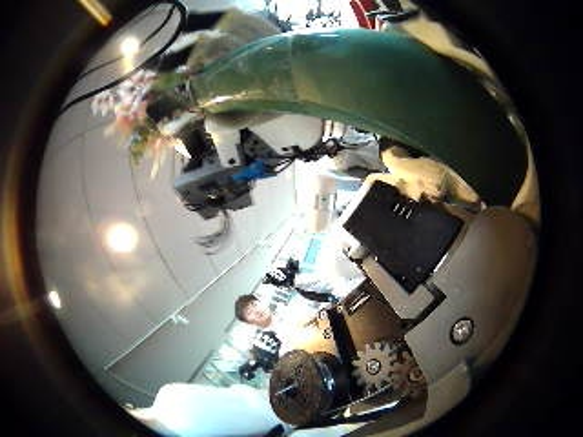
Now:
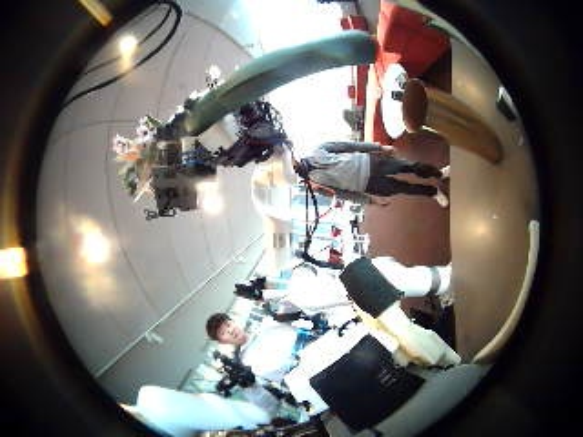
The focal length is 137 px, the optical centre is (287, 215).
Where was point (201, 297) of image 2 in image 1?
[229, 279]
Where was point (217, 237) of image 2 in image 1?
[246, 221]
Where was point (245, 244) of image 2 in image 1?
[272, 229]
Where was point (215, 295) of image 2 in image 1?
[243, 278]
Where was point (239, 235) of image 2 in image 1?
[267, 220]
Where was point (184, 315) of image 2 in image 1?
[212, 297]
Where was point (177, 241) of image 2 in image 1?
[207, 225]
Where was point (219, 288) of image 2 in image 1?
[247, 271]
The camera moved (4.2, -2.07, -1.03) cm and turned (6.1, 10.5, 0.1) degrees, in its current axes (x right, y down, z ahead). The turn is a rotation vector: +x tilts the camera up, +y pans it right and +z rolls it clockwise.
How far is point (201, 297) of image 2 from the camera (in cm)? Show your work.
Match in image 1: (229, 279)
Lens distortion: too large to triangulate
Depth by eye ≈ 168.8 cm
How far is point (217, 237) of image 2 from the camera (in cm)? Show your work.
Match in image 1: (246, 221)
Lens distortion: small
With the camera's turn undone = (246, 221) rotated by (-6.1, -10.5, -0.1) degrees = (216, 237)
Parallax in x = 216 − 217 = -1 px, too small to triangulate
Depth by eye ≈ 209.1 cm
